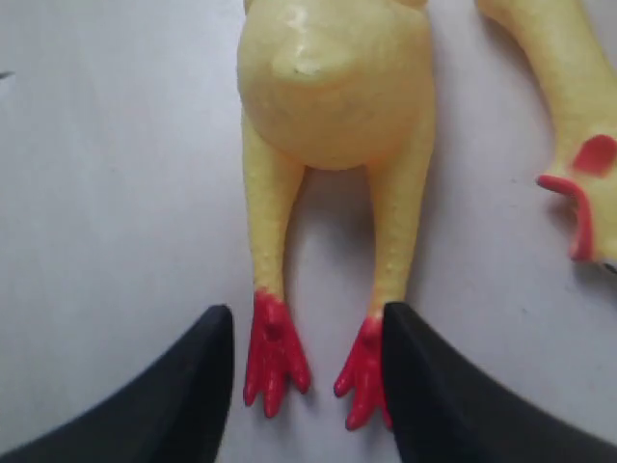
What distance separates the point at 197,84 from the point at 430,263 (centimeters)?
15.0 centimeters
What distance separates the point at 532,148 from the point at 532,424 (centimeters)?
16.2 centimeters
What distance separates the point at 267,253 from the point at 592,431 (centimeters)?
13.6 centimeters
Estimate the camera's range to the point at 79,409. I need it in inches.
8.5 inches
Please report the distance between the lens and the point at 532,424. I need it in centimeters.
6.7 centimeters
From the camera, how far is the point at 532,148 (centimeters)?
20.4 centimeters
